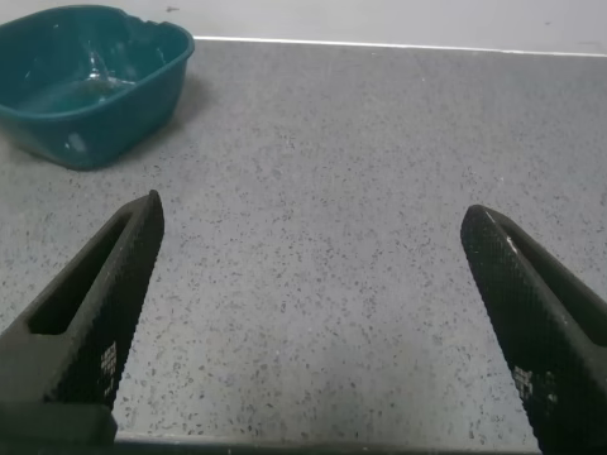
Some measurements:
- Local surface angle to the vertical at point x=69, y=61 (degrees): 16
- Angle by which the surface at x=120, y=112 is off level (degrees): 72
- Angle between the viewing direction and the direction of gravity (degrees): 44
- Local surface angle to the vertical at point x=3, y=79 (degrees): 13
